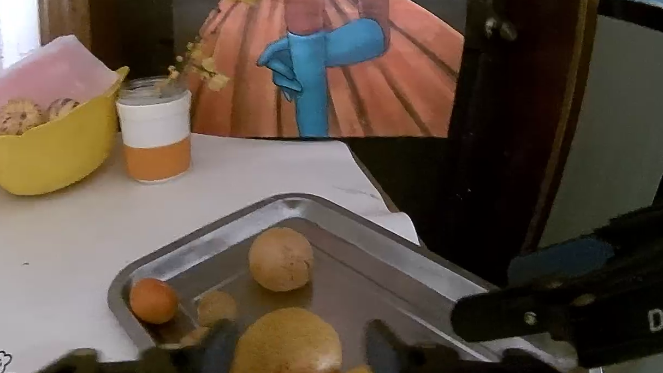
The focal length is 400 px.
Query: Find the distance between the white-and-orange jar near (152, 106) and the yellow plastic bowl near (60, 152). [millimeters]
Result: That's roughly 108 mm.
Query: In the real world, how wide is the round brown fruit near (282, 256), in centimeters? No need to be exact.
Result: About 4 cm, judging by the image.
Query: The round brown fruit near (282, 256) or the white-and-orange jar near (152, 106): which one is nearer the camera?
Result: It looks like the round brown fruit is nearer.
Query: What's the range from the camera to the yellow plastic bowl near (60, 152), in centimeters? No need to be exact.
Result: Roughly 36 cm from the viewpoint.
